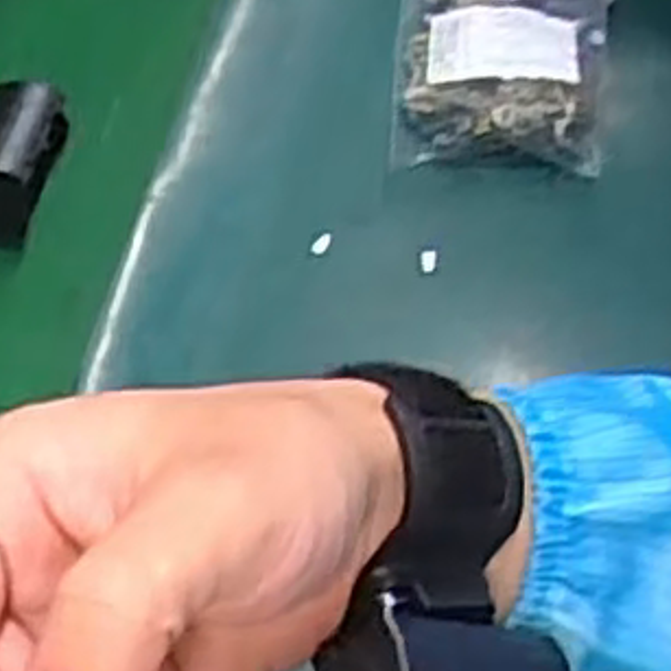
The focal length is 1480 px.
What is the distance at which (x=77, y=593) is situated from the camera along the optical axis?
0.853ft

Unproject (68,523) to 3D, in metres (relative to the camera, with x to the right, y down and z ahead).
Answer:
(-0.054, 0.038, 0.297)

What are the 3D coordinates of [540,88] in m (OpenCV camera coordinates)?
(0.090, -0.109, 0.673)

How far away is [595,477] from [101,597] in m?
0.16

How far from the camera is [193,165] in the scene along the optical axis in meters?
0.66

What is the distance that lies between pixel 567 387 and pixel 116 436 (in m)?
0.16

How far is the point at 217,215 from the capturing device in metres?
0.64

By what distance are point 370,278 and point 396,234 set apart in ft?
0.08

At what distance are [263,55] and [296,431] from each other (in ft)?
1.38

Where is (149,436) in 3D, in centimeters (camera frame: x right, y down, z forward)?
(-3.8, 2.1, 30.3)

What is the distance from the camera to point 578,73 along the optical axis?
0.68 metres

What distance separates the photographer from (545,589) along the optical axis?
0.37 m

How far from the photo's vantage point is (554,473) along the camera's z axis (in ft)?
1.23

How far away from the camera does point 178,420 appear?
309 millimetres

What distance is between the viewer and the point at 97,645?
25.8 centimetres

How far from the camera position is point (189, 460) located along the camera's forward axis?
0.29 meters
